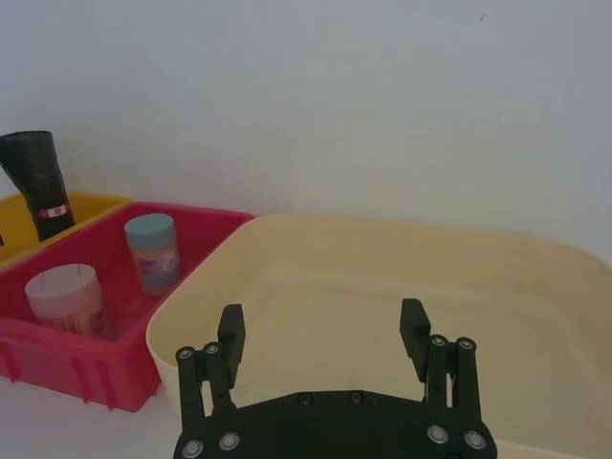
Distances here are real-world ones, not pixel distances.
Input: Distance, point (281, 306) to point (136, 67)? Write numbers in words.
Output: thirteen inches
Input: How much distance separates the camera from point (176, 68)? Write numbers in words.
Output: sixteen inches
Input: quick check: point (136, 67) or point (194, 276) closer to cam?
Output: point (194, 276)
Input: What distance is point (142, 315) from the camera at? Write numbers in words.
Output: fifteen inches
Input: Work out how far point (281, 306) is from the camera's viewpoint. Write numbers in words.
Output: fifteen inches
Input: Depth estimate for point (237, 123), please. Write numbers in words.
Output: seventeen inches
